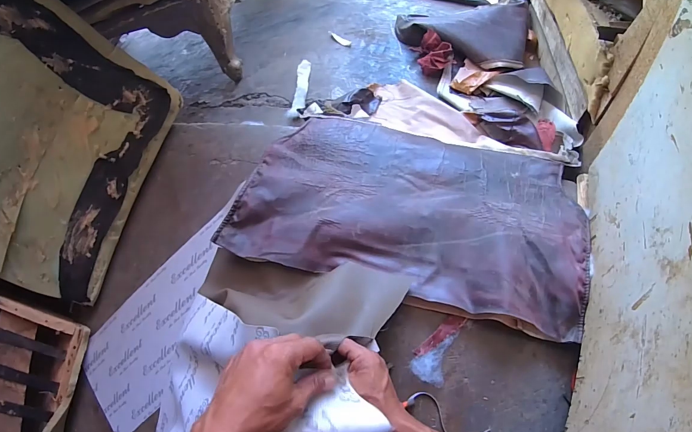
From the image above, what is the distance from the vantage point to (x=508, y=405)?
50.4 centimetres

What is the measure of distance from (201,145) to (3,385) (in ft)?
2.277

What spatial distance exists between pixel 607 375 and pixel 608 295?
12.3 cm

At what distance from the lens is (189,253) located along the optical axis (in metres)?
0.687

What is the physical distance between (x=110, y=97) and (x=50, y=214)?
28.9cm

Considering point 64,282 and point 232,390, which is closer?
point 232,390

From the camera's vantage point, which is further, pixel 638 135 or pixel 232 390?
pixel 638 135

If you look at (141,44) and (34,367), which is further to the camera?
(141,44)

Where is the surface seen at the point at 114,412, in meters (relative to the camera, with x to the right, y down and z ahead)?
(-0.469, 0.381, 0.550)

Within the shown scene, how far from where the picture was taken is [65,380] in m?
0.549

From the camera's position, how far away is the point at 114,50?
2.140ft

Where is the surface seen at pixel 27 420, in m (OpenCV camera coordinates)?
(-0.665, 0.394, 0.450)

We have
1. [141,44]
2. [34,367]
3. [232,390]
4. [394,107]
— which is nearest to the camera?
[232,390]

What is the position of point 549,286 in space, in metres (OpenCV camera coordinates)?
(0.337, 0.102, 0.528)

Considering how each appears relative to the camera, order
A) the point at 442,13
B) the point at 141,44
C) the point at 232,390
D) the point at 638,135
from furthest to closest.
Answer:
the point at 141,44 → the point at 442,13 → the point at 638,135 → the point at 232,390

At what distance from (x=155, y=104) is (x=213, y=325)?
0.553m

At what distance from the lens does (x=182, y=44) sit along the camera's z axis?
4.072 ft

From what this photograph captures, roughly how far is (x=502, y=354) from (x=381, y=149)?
442 millimetres

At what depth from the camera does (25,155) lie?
0.518 metres

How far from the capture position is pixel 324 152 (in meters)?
0.727

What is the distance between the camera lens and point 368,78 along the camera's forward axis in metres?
1.009

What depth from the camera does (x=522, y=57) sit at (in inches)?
37.45

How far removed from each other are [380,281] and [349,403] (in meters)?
0.254
